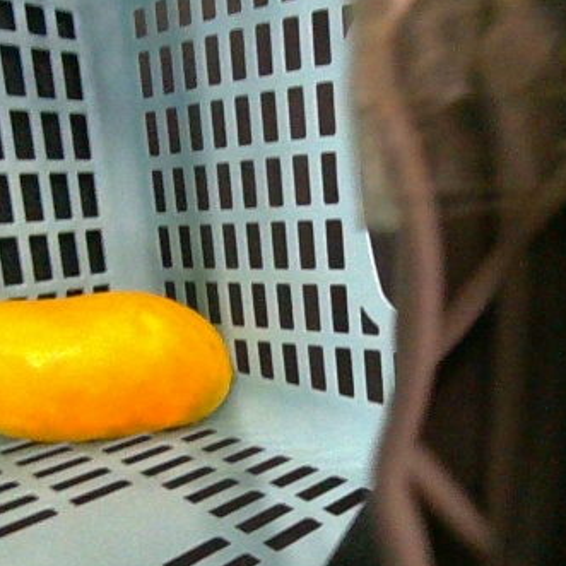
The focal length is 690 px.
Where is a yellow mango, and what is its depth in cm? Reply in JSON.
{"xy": [72, 361], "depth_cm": 27.6}
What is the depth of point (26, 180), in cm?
29.8
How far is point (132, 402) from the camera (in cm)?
29.0
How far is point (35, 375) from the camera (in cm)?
27.1
